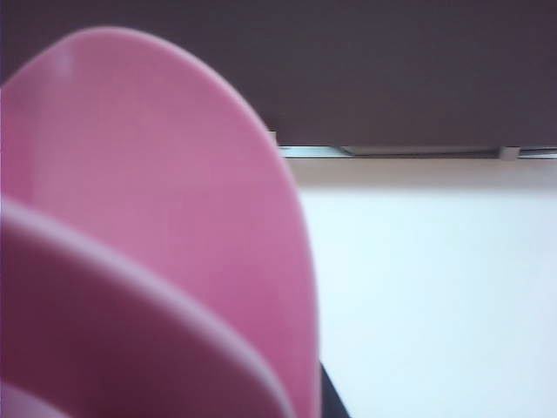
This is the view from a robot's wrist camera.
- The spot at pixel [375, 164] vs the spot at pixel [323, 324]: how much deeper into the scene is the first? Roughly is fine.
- Close to 274 mm.
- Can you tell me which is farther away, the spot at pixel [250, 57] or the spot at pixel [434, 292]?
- Farther: the spot at pixel [250, 57]
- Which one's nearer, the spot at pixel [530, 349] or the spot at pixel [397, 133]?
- The spot at pixel [530, 349] is nearer the lens.
